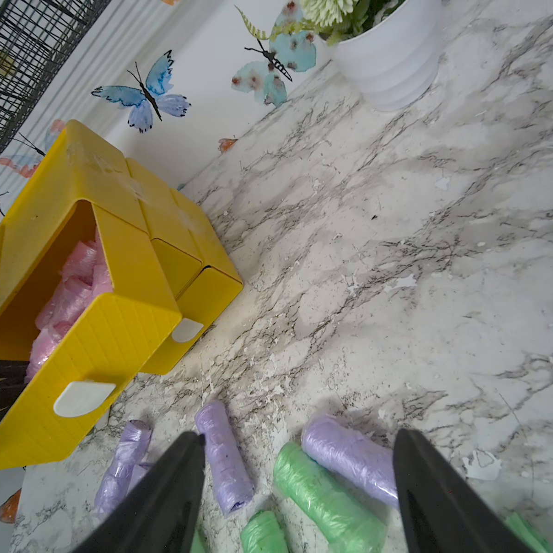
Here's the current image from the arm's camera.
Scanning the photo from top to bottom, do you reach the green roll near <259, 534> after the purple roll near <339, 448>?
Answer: yes
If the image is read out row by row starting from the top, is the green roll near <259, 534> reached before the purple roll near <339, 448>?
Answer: no
